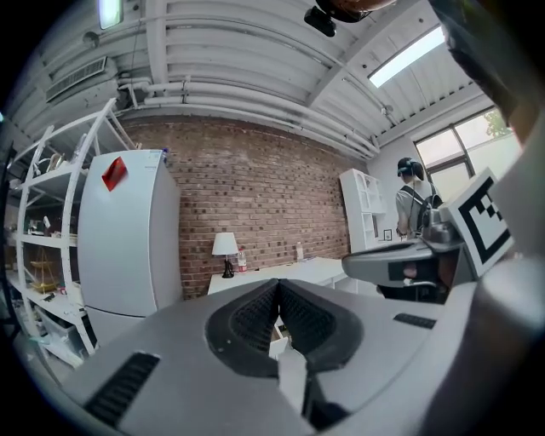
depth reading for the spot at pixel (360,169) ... 2.34 metres
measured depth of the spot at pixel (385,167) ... 2.08 metres
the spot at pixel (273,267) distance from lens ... 1.22 metres
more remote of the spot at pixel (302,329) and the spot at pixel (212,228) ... The spot at pixel (212,228)
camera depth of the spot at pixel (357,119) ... 1.74 metres
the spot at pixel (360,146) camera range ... 1.95 metres
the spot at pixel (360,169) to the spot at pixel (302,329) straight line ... 3.11 metres
